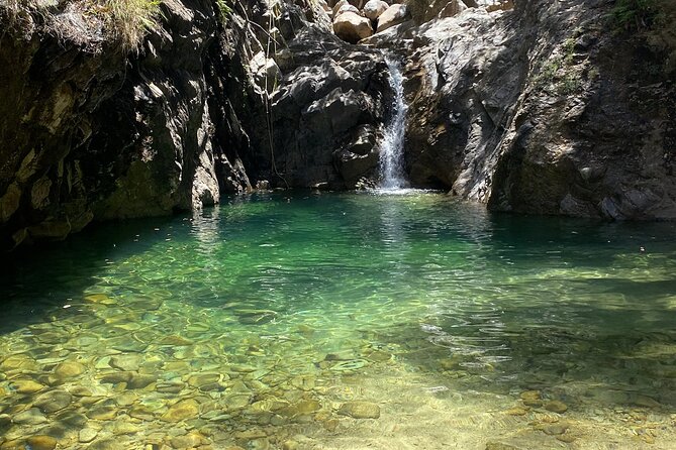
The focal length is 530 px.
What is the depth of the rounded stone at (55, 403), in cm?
367.8
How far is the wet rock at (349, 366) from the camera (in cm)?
423.0
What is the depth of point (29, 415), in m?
3.459
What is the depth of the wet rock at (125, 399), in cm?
370.5
